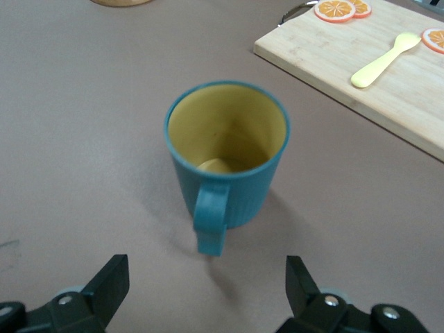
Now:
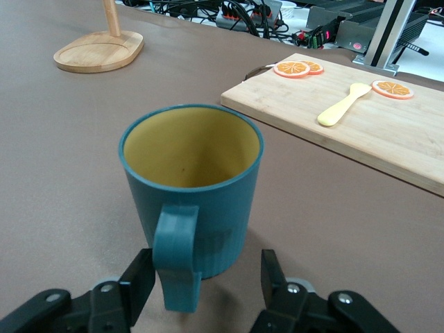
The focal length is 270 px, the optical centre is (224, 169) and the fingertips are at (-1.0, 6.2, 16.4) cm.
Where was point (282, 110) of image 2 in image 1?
[316, 65]
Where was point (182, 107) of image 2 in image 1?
[217, 83]
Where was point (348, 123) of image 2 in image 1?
[383, 84]
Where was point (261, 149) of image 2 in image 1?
[287, 136]
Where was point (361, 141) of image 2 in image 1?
[391, 108]
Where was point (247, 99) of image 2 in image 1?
[281, 50]
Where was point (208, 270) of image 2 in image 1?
[232, 224]
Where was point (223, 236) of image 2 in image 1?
[247, 202]
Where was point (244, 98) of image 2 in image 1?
[278, 48]
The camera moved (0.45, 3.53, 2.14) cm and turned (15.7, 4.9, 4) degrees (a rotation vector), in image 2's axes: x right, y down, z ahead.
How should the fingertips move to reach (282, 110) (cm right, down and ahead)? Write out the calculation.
Match in image 1: (316, 65)
Lens distortion: small
Without the rotation = (316, 65) rotated by (-15.7, -4.9, -4) degrees = (281, 140)
Parallax in y = 140 - 110 = 30 px
Pixels from centre = 140 - 169 = -29 px
Depth = (focal length * move down - pixels from centre * move ahead) / parallax = (270 * 3.53 - (-29) * 2.14) / 30 = (953.1 - (-62.06)) / 30 = 1015.16 / 30 = 33.8 cm
Right of the camera = (x - centre x) * depth / focal length = (282 - 224) * 33.8 / 270 = 7.3 cm
Down from the camera = (y - centre y) * depth / focal length = (110 - 169) * 33.8 / 270 = -7.4 cm
Offset = (right, down, depth) - fingertips = (7.3, -7.4, 33.8) - (-1.0, 6.2, 16.4) = (8.3, -13.6, 17.4) cm
Between the fingers? no
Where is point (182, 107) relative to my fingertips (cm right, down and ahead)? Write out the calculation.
Match in image 1: (217, 83)
Lens distortion: small
Without the rotation = (217, 83) rotated by (-15.7, -4.9, -4) degrees = (191, 161)
Parallax in y = 161 - 107 = 54 px
Pixels from centre = 161 - 169 = -8 px
Depth = (focal length * move down - pixels from centre * move ahead) / parallax = (270 * 3.53 - (-8) * 2.14) / 54 = (953.1 - (-17.12)) / 54 = 970.22 / 54 = 18.0 cm
Right of the camera = (x - centre x) * depth / focal length = (182 - 224) * 18.0 / 270 = -2.8 cm
Down from the camera = (y - centre y) * depth / focal length = (107 - 169) * 18.0 / 270 = -4.1 cm
Offset = (right, down, depth) - fingertips = (-2.8, -4.1, 18.0) - (-1.0, 6.2, 16.4) = (-1.8, -10.3, 1.6) cm
Between the fingers? no
